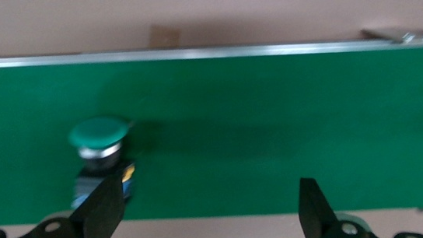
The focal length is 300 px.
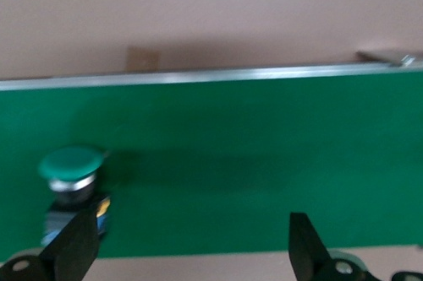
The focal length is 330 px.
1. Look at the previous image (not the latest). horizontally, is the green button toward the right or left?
Left.
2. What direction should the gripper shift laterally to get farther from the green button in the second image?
Right.
